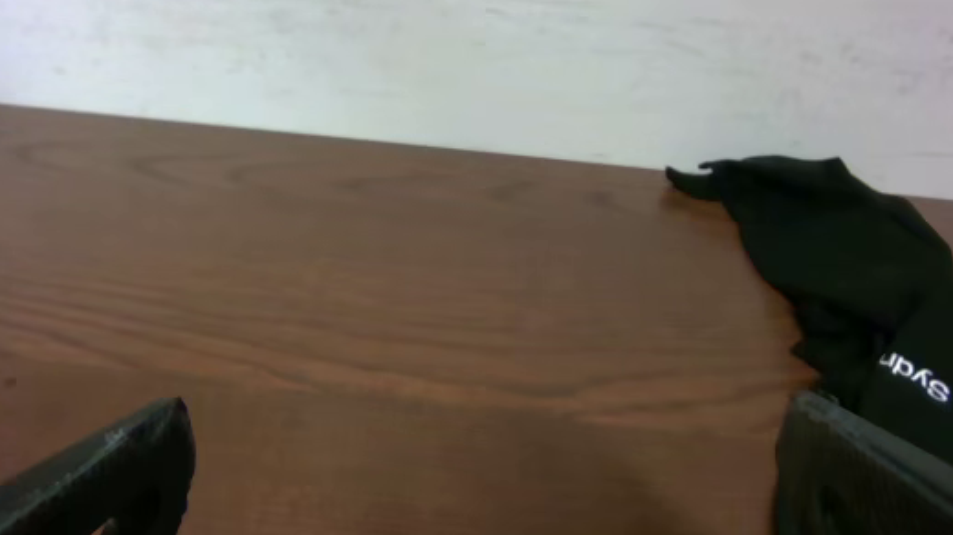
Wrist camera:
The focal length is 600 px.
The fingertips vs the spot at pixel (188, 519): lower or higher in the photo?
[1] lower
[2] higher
[2]

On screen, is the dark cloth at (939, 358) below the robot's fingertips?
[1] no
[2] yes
[1]

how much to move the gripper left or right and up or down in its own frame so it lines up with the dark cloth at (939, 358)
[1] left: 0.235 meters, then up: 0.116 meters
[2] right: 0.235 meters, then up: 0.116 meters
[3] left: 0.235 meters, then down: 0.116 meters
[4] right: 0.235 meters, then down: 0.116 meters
[4]

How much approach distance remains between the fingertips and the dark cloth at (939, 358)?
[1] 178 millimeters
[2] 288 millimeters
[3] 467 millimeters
[1]

